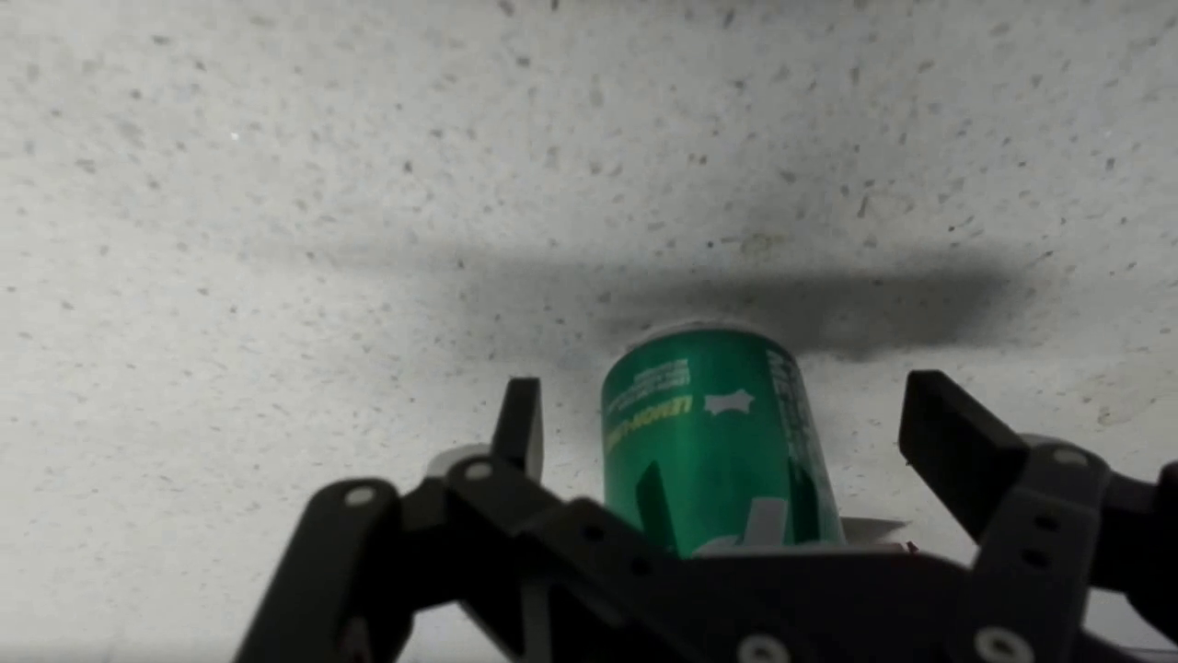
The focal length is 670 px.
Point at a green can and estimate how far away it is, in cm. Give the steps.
Pixel: (713, 414)
Edges: (601, 447), (816, 431)
Apparent size = sqrt((816 - 601)^2 + (447 - 431)^2) = 216 px
Real size ≈ 5.4 cm
Depth = focal length * real size / apparent size = 670 * 5.4 / 216 = 16.8 cm
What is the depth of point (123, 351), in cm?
18.3
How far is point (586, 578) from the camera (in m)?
0.082
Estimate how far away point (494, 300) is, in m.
0.172
